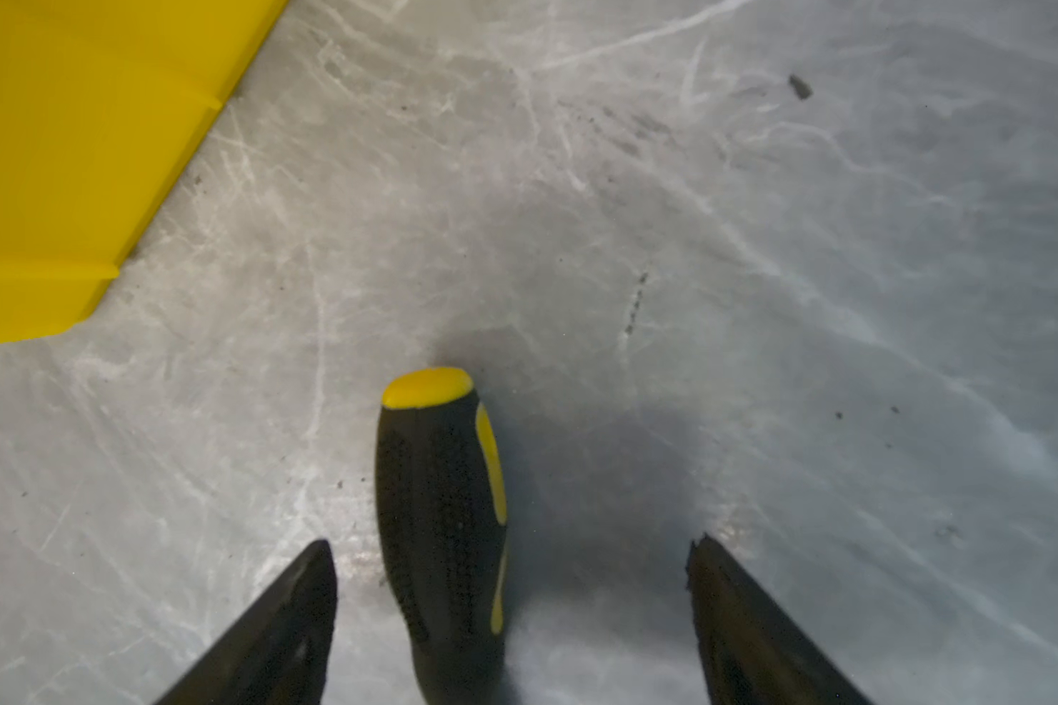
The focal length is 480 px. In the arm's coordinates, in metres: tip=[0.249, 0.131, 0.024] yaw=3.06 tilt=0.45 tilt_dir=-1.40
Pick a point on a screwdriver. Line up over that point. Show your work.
Screwdriver: at (440, 483)
Where the gripper would land: (508, 561)
Offset right in the image: about -0.012 m
Offset up in the image: about 0.016 m
Image right, in the arm's axes = (cos(yaw), sin(yaw)) = (cos(3.06), sin(3.06)) = (-0.997, 0.082)
Image up, in the arm's axes = (-sin(yaw), cos(yaw)) = (-0.082, -0.997)
Move = offset right * image right + offset up * image up = -0.012 * (-0.997, 0.082) + 0.016 * (-0.082, -0.997) = (0.011, -0.017) m
Target = tip + move = (0.249, 0.131) + (0.011, -0.017) = (0.260, 0.114) m
Length of the move = sqrt(0.011^2 + (-0.017)^2) = 0.02025 m
Lined up to begin with (within 0.02 m)? 0.02025 >= 0.02, so no
